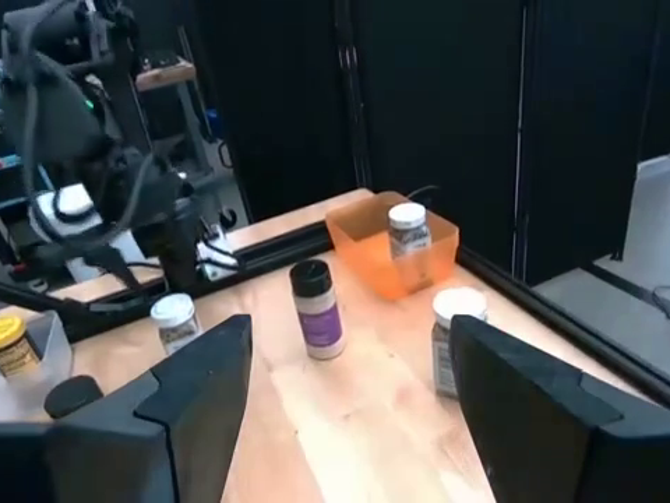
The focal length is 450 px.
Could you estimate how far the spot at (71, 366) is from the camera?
57.8 centimeters
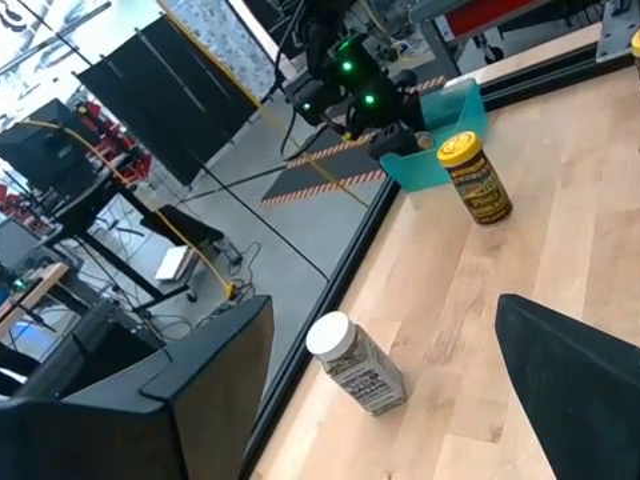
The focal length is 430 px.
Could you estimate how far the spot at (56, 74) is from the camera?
450.7 centimeters
